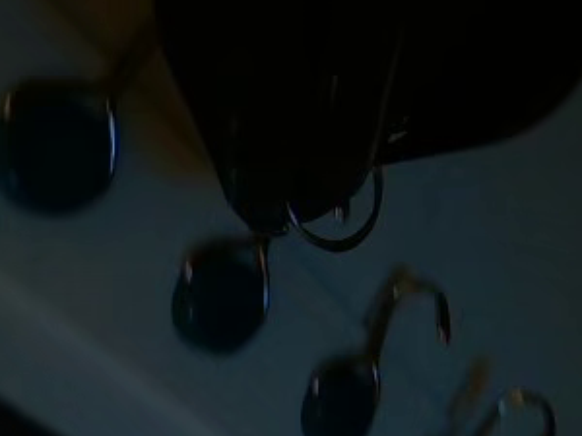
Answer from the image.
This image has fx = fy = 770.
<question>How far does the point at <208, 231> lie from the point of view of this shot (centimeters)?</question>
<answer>It's 14.2 cm away.</answer>
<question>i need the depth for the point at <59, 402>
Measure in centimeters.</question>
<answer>Around 12.5 cm.</answer>
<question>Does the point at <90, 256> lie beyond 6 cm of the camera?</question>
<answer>Yes.</answer>
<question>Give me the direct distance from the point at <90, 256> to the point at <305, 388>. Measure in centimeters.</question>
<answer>That's roughly 5.8 cm.</answer>
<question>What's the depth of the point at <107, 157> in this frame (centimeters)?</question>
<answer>I'd estimate 12.7 cm.</answer>
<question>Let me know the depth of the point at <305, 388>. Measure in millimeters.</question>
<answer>Estimated at 160 mm.</answer>
